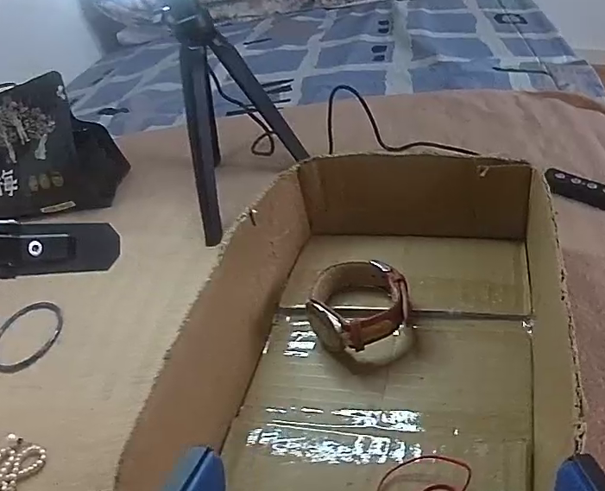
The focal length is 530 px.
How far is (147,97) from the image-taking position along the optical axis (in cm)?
78.3

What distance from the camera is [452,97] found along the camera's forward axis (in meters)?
0.54

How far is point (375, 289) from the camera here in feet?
1.05

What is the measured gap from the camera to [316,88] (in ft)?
2.21

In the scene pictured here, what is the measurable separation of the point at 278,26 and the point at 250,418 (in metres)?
0.91

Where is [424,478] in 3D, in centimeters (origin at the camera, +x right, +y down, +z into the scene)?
(5.3, 10.5, 21.8)

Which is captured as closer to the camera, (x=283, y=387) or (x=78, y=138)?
(x=283, y=387)

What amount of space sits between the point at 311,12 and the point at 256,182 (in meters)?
0.72

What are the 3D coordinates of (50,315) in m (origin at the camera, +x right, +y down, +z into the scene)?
(-0.204, 0.050, 0.391)

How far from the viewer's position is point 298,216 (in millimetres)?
368

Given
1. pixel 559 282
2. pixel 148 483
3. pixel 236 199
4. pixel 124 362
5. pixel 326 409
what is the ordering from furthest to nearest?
1. pixel 236 199
2. pixel 124 362
3. pixel 326 409
4. pixel 559 282
5. pixel 148 483

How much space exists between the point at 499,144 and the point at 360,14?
0.65 metres

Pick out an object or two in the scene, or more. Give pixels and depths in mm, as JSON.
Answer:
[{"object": "cardboard box", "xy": [562, 317], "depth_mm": 211}]

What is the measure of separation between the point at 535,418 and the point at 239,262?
0.591ft

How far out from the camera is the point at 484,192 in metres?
0.33

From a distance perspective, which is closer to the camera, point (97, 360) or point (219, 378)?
point (219, 378)

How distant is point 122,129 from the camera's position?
2.291 feet

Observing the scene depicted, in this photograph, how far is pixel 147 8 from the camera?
1.11 metres
